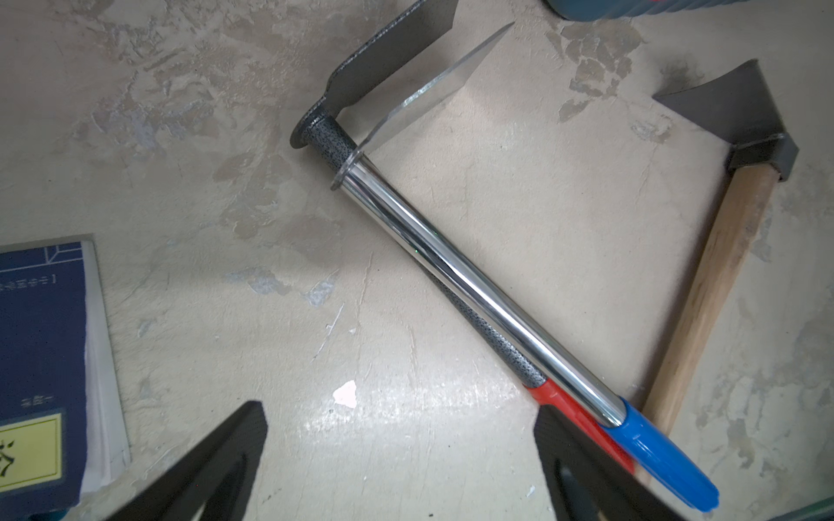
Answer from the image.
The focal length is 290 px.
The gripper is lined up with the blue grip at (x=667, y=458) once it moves eighteen centimetres right and twelve centimetres down.
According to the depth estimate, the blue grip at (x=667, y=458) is twenty centimetres from the camera.
